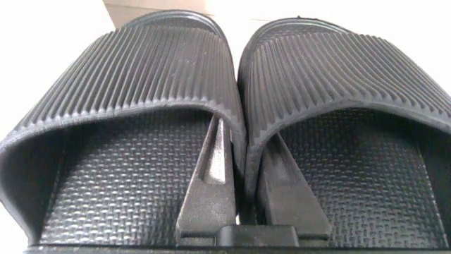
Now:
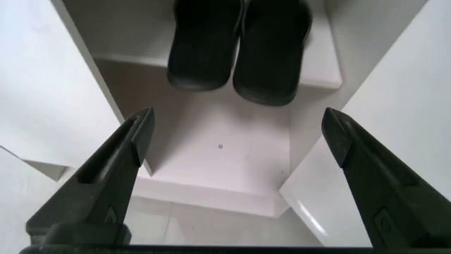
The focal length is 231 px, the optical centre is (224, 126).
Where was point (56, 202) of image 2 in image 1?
on the gripper
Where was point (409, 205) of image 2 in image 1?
on the gripper
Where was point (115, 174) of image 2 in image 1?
on the gripper
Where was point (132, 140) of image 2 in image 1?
on the gripper
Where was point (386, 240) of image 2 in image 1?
on the gripper
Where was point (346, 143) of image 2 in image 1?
on the gripper
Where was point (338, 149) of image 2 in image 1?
on the gripper
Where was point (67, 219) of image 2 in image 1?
on the gripper
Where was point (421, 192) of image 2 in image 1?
on the gripper
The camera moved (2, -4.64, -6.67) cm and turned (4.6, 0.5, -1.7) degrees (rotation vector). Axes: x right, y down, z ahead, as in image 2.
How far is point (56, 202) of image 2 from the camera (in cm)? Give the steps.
Match in image 1: it moves with the camera, so can't triangulate
Depth by eye ≈ 6.9 cm
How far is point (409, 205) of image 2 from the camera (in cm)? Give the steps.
Match in image 1: it moves with the camera, so can't triangulate
Depth by eye ≈ 6.9 cm
